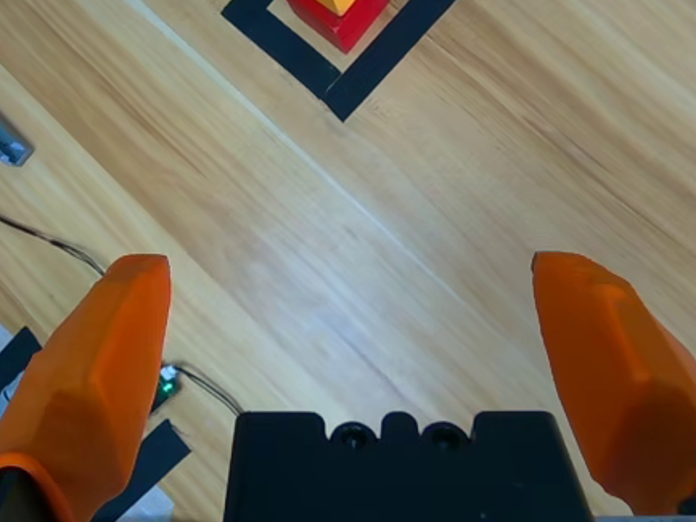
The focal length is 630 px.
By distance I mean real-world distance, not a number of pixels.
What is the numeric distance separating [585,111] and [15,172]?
346mm

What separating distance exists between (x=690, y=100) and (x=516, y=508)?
0.325 metres

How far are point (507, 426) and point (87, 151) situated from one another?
364 millimetres

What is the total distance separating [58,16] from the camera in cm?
38.6

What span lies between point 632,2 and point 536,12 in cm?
5.0

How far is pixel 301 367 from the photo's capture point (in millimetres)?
367

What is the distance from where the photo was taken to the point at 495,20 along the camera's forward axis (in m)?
0.346

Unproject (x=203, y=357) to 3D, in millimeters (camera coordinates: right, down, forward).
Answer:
(-86, 57, 375)

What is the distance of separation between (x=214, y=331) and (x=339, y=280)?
0.268 feet

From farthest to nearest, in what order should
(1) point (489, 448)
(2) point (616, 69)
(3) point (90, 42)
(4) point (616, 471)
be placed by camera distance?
(3) point (90, 42)
(2) point (616, 69)
(4) point (616, 471)
(1) point (489, 448)

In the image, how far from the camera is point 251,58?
36.8 cm

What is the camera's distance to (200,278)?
37.5 centimetres

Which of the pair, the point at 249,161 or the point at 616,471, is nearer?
the point at 616,471

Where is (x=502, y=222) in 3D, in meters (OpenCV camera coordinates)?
(0.084, -0.021, 0.348)

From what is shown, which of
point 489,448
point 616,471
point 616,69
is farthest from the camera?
point 616,69

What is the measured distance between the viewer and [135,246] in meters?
0.381

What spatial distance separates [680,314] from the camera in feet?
1.099

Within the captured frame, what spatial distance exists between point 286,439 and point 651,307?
1.009 feet

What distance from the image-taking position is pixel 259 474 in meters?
0.075

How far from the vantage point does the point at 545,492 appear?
0.243 feet

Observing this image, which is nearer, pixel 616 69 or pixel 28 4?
pixel 616 69

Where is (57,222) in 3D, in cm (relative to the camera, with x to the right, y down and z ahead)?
(-18.3, -2.4, 38.8)

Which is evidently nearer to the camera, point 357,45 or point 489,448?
point 489,448
